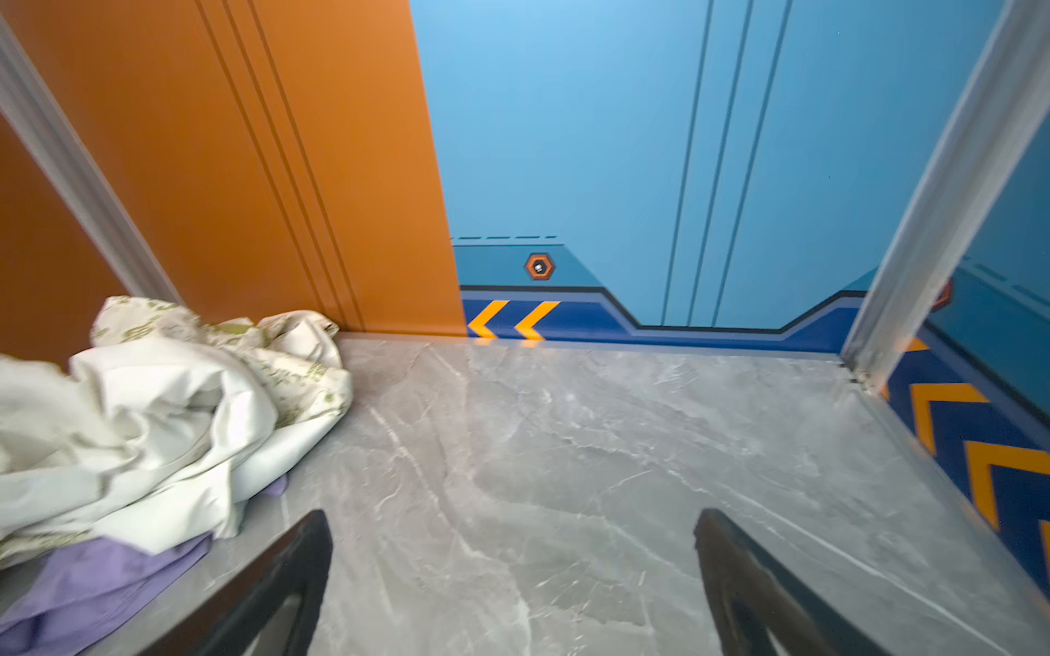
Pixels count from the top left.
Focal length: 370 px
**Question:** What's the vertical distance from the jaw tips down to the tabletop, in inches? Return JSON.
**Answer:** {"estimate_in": 10.4}

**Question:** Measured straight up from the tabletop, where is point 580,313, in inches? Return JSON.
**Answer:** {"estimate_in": 1.2}

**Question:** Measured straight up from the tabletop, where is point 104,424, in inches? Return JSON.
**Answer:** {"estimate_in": 5.3}

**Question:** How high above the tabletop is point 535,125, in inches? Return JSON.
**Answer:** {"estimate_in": 11.4}

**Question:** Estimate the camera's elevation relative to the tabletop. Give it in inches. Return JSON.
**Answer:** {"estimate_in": 14.0}

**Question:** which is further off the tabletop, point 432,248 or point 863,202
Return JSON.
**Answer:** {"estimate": "point 863,202"}

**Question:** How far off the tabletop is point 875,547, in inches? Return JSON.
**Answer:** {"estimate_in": 0.0}

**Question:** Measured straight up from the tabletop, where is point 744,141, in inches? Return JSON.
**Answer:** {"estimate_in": 10.2}

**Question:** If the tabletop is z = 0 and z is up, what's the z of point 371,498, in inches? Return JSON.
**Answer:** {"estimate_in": 0.0}

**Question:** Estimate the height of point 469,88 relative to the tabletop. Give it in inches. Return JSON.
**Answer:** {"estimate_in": 13.1}

